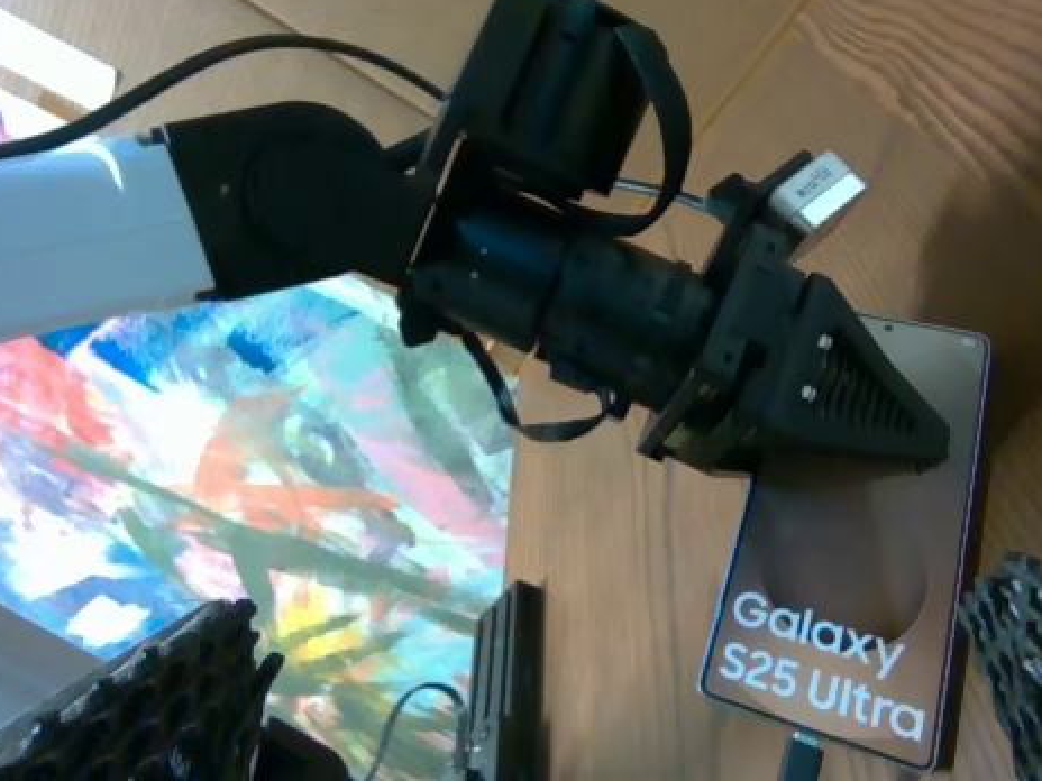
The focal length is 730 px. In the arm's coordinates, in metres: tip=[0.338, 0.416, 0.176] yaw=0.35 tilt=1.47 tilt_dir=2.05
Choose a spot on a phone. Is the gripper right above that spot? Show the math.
Phone: pixel (836, 638)
Where the gripper would land: below the image
Gap right in the image ≈ -0.052 m
Gap up in the image ≈ 0.094 m
Image right, in the arm's axes = (cos(yaw), sin(yaw)) = (cos(0.35), sin(0.35)) = (0.939, 0.343)
Image up, in the arm's axes = (-sin(yaw), cos(yaw)) = (-0.343, 0.939)
Move = gap right × image right + gap up × image up = -0.052 × (0.939, 0.343) + 0.094 × (-0.343, 0.939) = (-0.081, 0.070) m
Target = tip + move = (0.338, 0.416) + (-0.081, 0.070) = (0.257, 0.486) m
Distance to move = √((-0.081)² + 0.070²) = 0.107 m
Lined up (within 0.02 m)? 0.107 ≥ 0.02, so no
